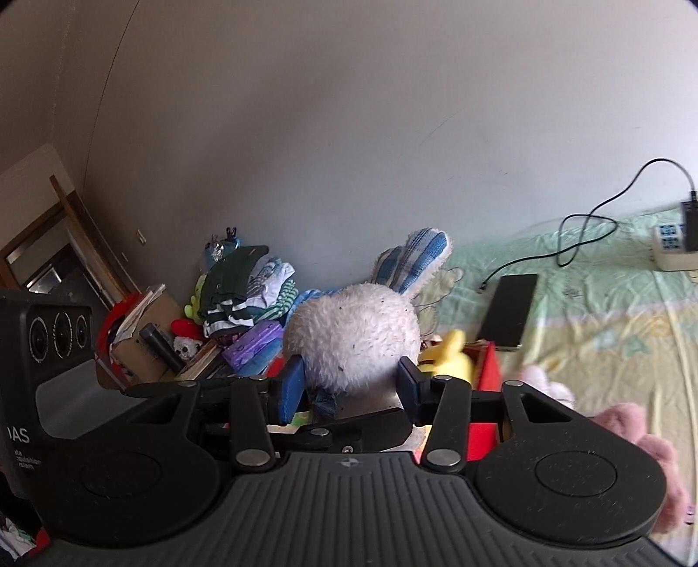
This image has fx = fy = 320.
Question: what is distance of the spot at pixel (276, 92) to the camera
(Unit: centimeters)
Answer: 66.4 cm

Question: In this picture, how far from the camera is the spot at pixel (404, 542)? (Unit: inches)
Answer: 1.4 in

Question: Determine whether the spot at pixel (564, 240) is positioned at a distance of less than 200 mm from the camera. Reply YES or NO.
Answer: NO

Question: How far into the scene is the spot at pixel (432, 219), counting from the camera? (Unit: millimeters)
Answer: 703 mm

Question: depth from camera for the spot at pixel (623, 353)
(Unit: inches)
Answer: 11.3 in

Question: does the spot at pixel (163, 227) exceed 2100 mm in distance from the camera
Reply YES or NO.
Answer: NO

